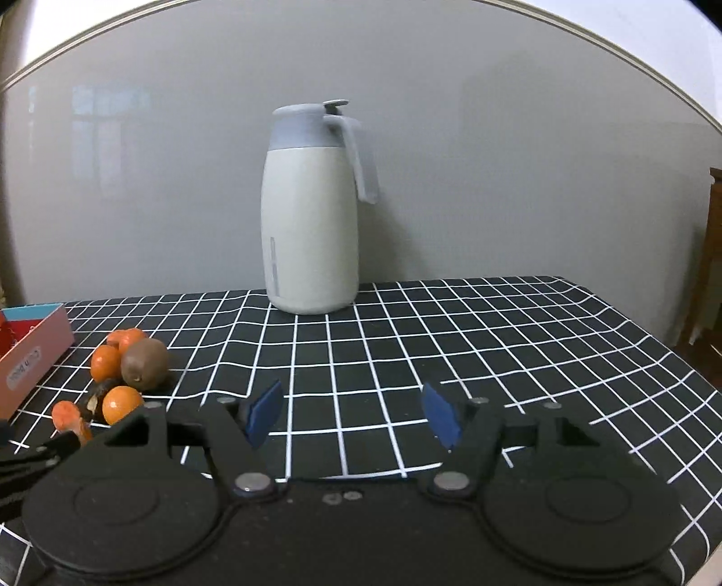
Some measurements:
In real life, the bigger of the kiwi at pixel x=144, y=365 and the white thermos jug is the white thermos jug.
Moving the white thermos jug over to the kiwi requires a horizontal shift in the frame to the left.
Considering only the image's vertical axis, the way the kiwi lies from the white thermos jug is down.
